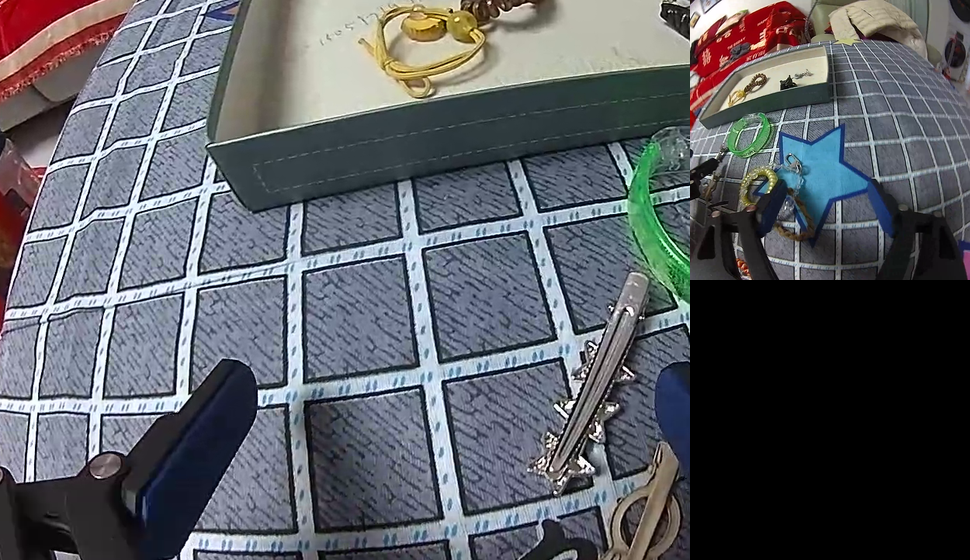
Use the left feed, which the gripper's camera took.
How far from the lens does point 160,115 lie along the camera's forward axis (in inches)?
8.77

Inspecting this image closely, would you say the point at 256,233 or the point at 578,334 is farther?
the point at 256,233

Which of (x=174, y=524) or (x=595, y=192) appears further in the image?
(x=595, y=192)

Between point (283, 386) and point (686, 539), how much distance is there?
0.12 meters

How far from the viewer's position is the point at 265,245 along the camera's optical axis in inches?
6.44

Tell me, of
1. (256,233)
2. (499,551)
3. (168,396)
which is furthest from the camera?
(256,233)

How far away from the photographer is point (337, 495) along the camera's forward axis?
120mm

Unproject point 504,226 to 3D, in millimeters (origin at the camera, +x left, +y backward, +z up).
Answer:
(-50, -145, 17)

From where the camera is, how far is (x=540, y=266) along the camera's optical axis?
0.445 ft

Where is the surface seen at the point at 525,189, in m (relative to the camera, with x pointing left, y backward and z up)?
(-0.059, -0.149, 0.030)

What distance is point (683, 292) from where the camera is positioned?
0.12 m

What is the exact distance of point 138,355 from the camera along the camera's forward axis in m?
0.16

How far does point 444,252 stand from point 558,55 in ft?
0.35

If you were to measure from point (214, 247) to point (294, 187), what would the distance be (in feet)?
0.12

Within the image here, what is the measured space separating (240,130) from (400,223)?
70mm

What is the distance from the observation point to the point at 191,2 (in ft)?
0.94

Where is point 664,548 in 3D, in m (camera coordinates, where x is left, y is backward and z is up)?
(-0.074, -0.088, -0.072)

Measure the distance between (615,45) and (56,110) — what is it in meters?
1.57

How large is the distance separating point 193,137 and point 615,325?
0.611 ft

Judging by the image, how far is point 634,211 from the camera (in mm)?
127

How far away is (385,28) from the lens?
20.8cm

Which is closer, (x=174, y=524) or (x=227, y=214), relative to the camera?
(x=174, y=524)

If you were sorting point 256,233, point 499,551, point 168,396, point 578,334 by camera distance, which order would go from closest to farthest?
point 499,551 < point 578,334 < point 168,396 < point 256,233
